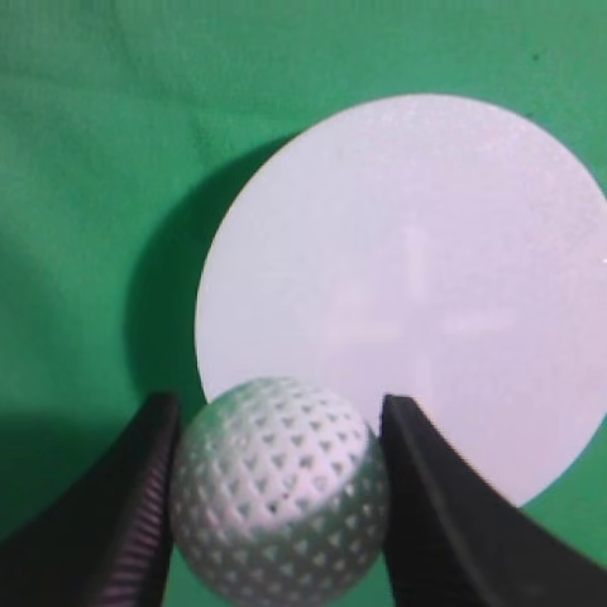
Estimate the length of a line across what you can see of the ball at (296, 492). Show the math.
Real span ≈ 3.4 cm
Edges: (172, 492), (386, 492)
Span in the image = 386 - 172 = 214 px
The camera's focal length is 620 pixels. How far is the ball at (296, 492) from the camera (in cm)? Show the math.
Distance from the camera = focal length × real span / span in the image = 620 × 3.4 / 214 = 9.9 cm
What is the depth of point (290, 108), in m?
0.172
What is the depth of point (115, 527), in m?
0.074
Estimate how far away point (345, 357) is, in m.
0.169
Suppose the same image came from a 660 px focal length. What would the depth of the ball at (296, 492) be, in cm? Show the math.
Distance from the camera = focal length × real span / span in the image = 660 × 3.4 / 214 = 10.5 cm
